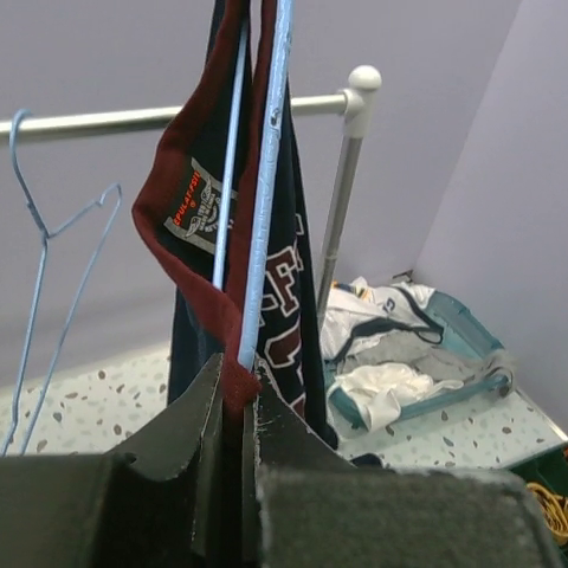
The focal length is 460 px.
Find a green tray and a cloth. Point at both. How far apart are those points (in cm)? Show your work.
Green tray: pixel (548, 468), depth ≈ 71.6 cm
Cloth: pixel (406, 348), depth ≈ 89.0 cm
Gap across the image ≈ 23.9 cm
Depth gap = 89.0 − 71.6 = 17.4 cm
Total distance = √(gap across the image² + depth gap²) = √(23.9² + 17.4²) = 29.6 cm
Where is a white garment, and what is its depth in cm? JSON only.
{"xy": [380, 389], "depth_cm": 81.3}
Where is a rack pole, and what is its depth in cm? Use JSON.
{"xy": [365, 82], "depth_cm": 42.5}
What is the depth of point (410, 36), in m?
0.731
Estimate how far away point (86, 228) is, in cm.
69.8
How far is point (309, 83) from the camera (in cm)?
70.6
